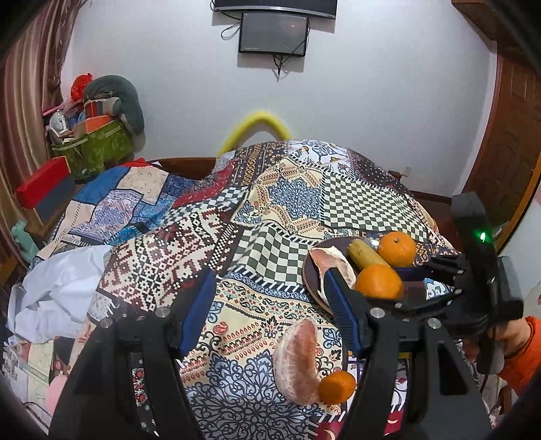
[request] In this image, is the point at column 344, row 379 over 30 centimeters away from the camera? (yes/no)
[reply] No.
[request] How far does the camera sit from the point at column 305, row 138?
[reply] Approx. 136.5 centimeters.
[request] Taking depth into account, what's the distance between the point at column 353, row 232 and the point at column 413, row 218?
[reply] Approx. 19.6 centimeters.
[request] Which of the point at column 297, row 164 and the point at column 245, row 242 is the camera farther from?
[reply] The point at column 297, row 164.
